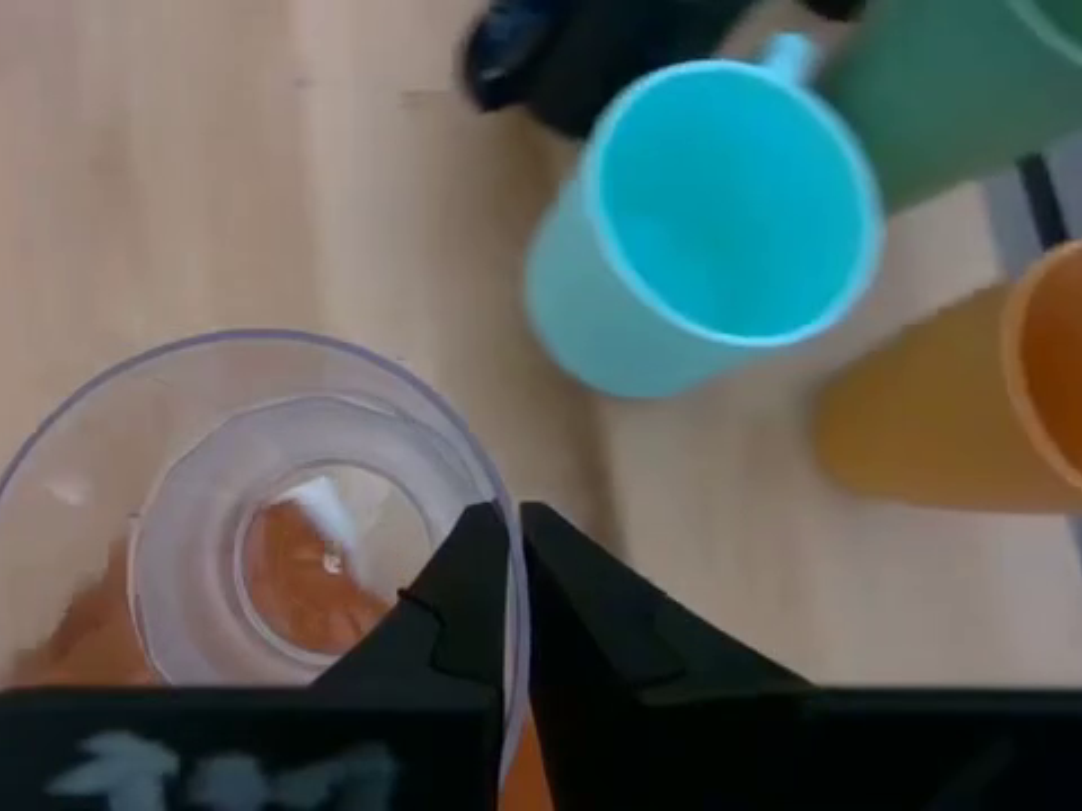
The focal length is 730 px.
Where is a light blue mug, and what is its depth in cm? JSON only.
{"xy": [711, 233], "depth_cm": 26.1}
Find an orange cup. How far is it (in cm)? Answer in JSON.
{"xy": [990, 415], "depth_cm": 19.8}
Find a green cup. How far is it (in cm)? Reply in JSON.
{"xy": [965, 79], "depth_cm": 21.0}
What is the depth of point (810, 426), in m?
0.293
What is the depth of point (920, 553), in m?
0.290
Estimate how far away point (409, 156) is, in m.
0.338
